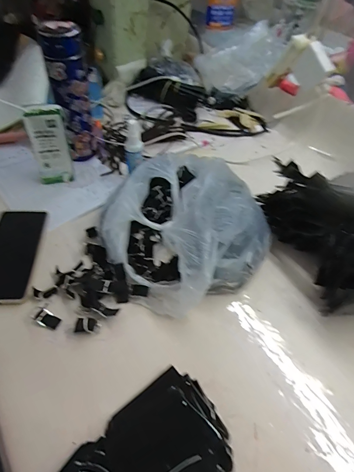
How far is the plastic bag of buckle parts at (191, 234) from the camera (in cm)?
46.9
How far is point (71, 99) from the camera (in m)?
0.513
